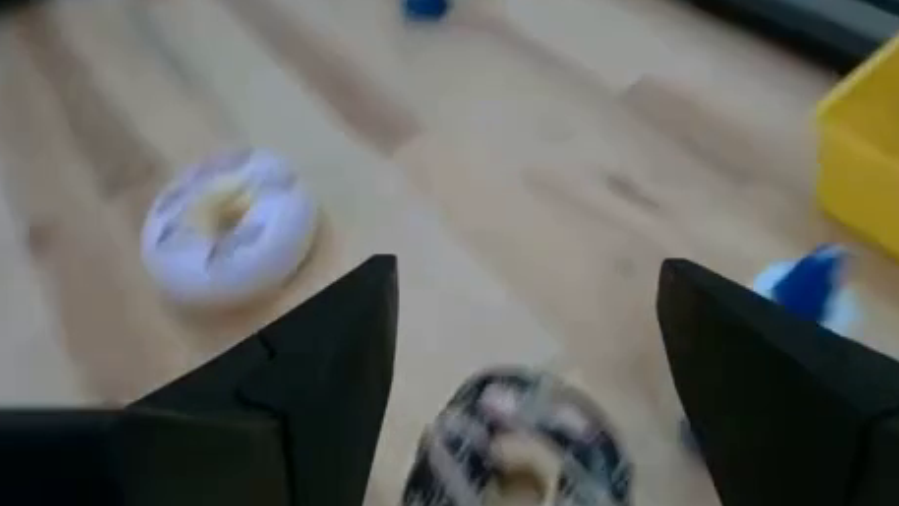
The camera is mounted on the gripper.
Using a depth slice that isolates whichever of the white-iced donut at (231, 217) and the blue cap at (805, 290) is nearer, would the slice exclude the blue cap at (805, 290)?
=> no
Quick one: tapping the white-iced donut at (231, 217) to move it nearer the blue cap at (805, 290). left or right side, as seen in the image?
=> left
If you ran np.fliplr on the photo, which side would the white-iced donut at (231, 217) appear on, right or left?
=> right
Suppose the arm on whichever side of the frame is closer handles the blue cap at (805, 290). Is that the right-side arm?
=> yes
